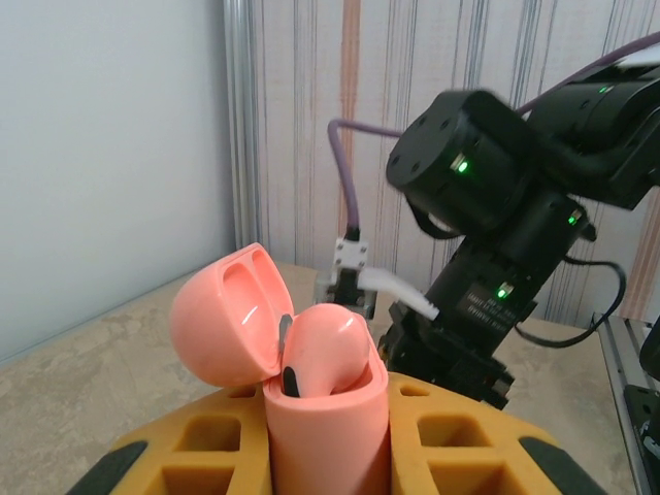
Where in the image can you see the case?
(328, 424)

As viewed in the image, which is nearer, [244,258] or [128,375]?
[244,258]

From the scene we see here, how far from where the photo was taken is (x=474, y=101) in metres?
0.208

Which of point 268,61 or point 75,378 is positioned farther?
point 268,61

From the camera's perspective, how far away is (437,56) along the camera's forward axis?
2.245ft

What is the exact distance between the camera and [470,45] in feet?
2.156

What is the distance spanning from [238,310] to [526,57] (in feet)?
2.344

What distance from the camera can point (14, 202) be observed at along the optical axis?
1.915ft

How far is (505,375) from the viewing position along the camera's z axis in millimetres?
228

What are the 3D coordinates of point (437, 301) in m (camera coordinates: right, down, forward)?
(0.071, 0.036, 0.257)

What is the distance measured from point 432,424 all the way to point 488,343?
7.69 inches

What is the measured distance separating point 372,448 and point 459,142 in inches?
6.95

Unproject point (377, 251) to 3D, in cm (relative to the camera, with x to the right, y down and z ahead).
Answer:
(10.8, 1.3, 83.7)

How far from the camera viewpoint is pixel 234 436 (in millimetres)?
70

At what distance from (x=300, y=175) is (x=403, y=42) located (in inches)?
12.91

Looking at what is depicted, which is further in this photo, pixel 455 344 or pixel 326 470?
pixel 455 344

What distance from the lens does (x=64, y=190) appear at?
643 mm

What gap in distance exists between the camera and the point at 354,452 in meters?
0.061
